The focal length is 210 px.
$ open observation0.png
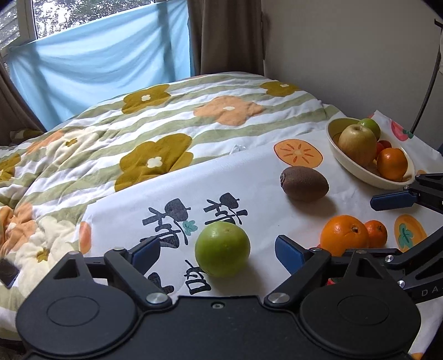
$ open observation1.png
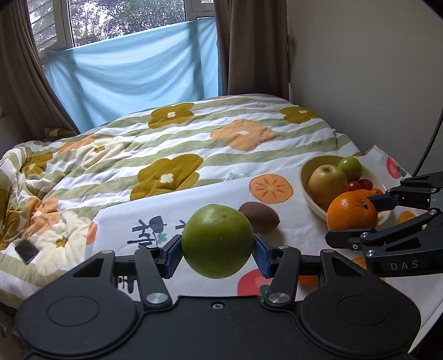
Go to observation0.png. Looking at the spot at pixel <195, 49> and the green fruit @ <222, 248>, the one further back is the spot at pixel <195, 49>.
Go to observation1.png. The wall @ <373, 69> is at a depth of 64cm.
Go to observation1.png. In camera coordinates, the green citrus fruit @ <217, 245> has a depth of 12cm.
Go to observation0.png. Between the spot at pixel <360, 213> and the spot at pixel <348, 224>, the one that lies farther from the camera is the spot at pixel <360, 213>.
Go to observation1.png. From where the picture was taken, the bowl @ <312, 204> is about 30cm away.
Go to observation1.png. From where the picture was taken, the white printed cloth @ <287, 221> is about 33cm away.
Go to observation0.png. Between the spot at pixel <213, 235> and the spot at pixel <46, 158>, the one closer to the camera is the spot at pixel <213, 235>.
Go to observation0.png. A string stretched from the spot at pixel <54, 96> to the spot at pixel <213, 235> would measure 152cm.
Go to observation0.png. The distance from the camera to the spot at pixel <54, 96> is 96cm.
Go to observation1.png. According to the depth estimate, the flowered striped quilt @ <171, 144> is 88cm from the camera.
